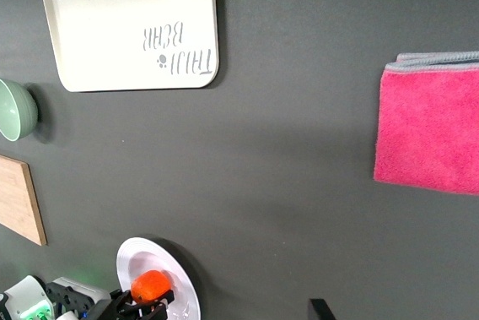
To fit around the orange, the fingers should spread 2.6 inches.
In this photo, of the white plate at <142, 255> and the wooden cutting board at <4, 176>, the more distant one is the wooden cutting board.
